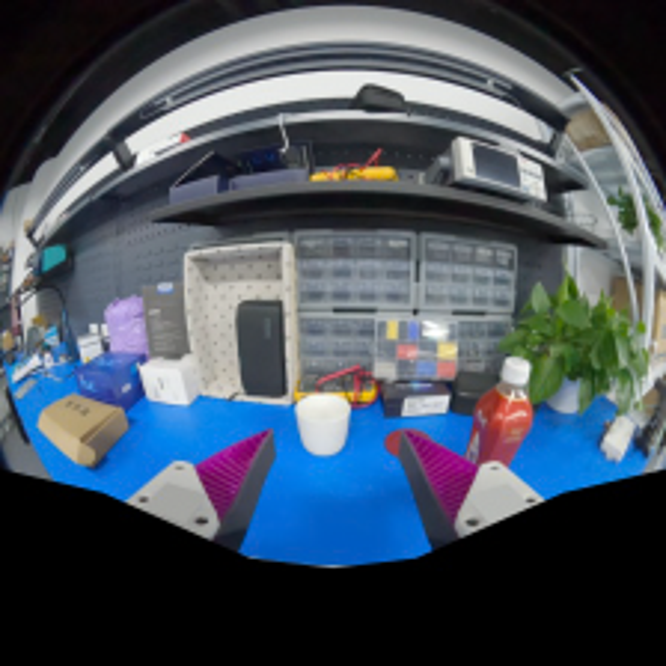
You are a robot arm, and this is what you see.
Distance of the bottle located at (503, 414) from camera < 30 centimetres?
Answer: yes
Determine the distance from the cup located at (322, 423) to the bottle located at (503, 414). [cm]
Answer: roughly 25.4 centimetres
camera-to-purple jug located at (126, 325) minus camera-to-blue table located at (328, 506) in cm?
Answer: roughly 27.1 centimetres
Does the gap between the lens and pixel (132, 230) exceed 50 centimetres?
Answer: yes
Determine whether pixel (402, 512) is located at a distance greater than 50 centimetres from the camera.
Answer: no
